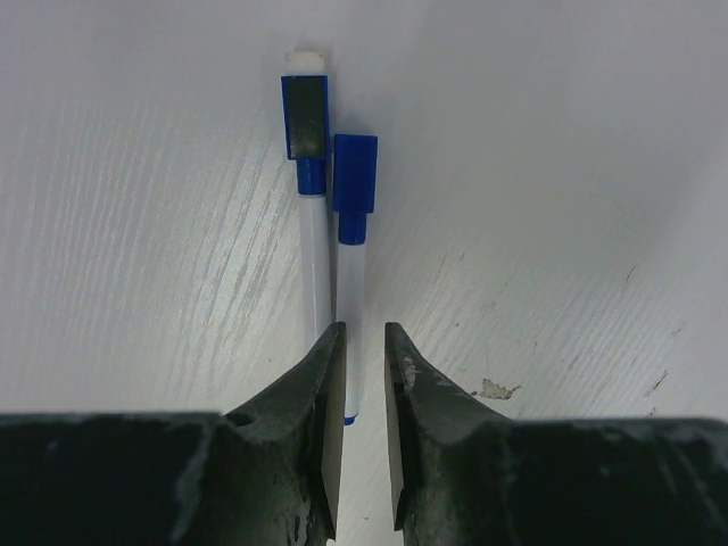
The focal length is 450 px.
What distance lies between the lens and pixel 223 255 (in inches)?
5.90

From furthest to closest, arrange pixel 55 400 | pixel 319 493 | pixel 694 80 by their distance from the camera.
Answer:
pixel 55 400 > pixel 694 80 > pixel 319 493

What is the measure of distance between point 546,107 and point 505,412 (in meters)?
0.113

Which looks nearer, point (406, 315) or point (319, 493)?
point (319, 493)

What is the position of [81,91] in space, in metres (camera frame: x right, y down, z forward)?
(-0.087, -0.054, 0.132)

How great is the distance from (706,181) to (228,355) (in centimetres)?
17.7

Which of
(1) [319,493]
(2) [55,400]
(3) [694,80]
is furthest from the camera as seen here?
(2) [55,400]

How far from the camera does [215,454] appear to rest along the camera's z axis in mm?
33

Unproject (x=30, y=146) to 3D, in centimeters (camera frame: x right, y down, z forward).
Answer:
(-10.6, -3.9, 13.6)

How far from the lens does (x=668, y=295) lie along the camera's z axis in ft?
0.528

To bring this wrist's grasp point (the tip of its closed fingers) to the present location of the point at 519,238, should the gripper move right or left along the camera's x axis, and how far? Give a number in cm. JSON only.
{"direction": "right", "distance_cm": 5.3}

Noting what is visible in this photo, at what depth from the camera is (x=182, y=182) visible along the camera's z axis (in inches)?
5.57

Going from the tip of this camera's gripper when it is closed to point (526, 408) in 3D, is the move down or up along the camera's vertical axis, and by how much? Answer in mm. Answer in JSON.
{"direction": "down", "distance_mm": 35}

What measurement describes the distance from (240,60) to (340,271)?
2.78 inches

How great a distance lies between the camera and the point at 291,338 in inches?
6.33

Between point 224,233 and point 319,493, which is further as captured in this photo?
point 224,233

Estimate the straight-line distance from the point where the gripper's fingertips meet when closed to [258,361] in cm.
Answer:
4.4

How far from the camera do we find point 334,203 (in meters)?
0.136

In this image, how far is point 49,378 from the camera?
163mm

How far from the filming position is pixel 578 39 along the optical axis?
0.132 meters

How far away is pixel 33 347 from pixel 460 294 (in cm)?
15.5

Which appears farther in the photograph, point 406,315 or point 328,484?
point 406,315

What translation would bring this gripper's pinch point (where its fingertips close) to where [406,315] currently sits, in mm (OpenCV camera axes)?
(15, -4, 10)

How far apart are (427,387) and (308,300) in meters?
0.071

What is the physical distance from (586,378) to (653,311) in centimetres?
3.5

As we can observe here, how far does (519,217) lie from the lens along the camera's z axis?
0.149 m

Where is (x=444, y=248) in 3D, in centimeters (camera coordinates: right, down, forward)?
(2.5, -0.8, 15.2)
